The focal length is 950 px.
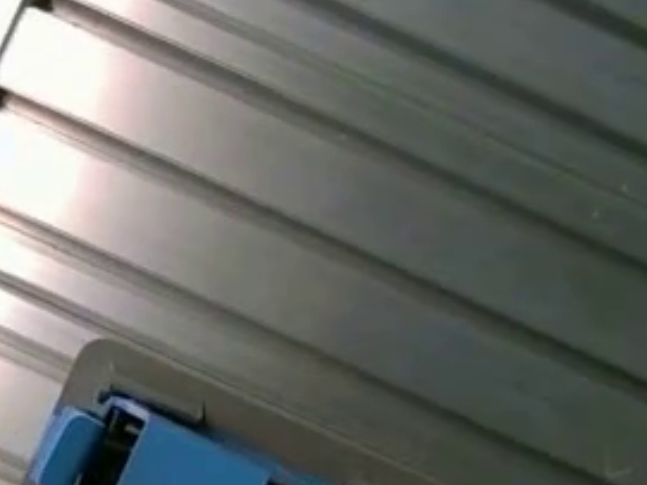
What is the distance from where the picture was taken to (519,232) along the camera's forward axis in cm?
35.7

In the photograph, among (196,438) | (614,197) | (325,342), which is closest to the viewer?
(196,438)

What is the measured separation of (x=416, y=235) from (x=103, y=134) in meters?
0.119

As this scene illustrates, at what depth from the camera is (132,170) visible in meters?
0.342

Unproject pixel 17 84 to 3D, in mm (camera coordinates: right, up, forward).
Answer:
(-110, 57, 340)

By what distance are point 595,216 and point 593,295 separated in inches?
1.14

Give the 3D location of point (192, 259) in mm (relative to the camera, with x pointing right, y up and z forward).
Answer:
(-47, -6, 339)

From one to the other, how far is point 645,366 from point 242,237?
0.506 ft

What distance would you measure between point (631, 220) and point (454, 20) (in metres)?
0.098

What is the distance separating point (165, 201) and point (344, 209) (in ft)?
0.212

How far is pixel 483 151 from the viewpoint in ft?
1.182

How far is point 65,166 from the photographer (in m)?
0.338

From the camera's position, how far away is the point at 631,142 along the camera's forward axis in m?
0.369

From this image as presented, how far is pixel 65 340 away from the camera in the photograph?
0.328 m

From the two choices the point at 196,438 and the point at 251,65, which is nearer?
the point at 196,438

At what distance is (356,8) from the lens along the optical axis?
0.362 metres

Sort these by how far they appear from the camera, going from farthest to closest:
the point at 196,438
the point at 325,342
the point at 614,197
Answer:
the point at 614,197 > the point at 325,342 > the point at 196,438

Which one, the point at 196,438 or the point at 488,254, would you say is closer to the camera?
the point at 196,438

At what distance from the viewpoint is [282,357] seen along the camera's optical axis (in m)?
0.338

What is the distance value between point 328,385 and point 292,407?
0.59 inches

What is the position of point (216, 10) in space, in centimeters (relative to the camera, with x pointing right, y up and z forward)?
(-4.0, 8.3, 35.5)

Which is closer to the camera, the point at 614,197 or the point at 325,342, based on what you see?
the point at 325,342

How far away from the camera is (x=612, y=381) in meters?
0.356
